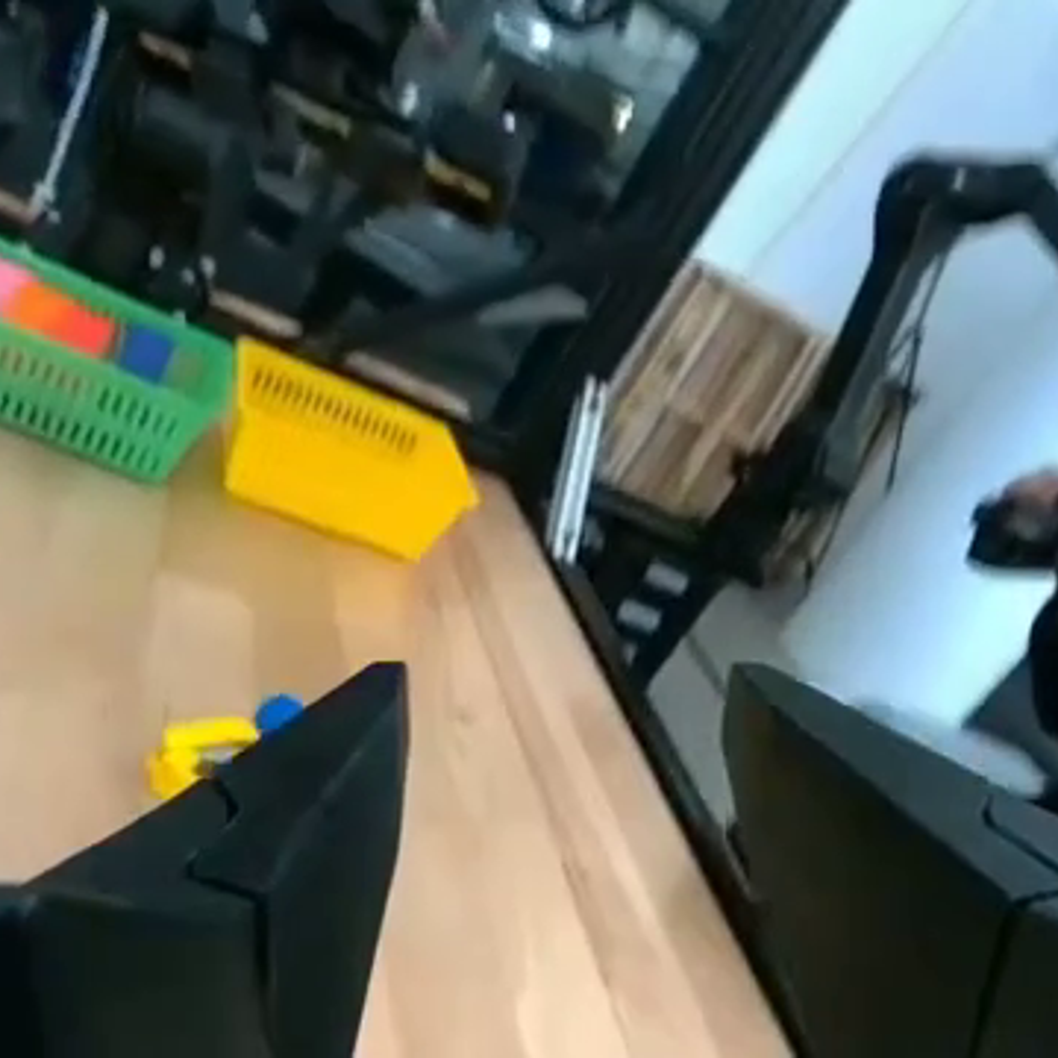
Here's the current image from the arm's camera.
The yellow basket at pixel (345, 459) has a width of 0.142m.
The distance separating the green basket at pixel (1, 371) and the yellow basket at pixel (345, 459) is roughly 0.178m.
